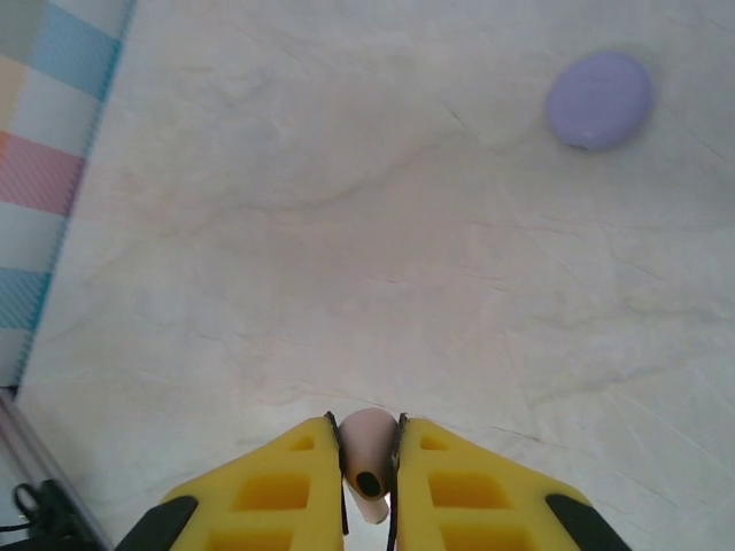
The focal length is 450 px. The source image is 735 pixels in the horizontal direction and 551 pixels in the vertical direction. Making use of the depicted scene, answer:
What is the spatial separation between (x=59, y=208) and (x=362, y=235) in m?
0.540

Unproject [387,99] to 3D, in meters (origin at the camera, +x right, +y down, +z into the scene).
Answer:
(0.018, -0.128, 0.324)

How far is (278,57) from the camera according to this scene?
1.319 ft

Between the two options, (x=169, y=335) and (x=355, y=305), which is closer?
(x=355, y=305)

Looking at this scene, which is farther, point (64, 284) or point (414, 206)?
point (64, 284)

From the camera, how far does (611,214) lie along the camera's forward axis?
0.755ft

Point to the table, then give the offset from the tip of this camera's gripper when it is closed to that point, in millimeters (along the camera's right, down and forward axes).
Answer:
[345,230], offset (-14, -69, 235)

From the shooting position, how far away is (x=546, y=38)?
264 mm

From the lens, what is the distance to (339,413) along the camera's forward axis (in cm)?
30.6

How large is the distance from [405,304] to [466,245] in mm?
54

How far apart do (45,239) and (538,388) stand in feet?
2.231

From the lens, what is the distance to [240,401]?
0.362 m

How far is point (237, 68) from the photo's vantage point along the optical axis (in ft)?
1.427

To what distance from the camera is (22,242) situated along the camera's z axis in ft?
2.013

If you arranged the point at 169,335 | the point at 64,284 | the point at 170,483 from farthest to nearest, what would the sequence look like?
the point at 64,284
the point at 169,335
the point at 170,483

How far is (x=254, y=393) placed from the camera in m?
0.355

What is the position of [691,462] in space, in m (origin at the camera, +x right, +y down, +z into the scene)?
(0.145, 0.082, 0.197)

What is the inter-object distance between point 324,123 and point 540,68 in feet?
0.538
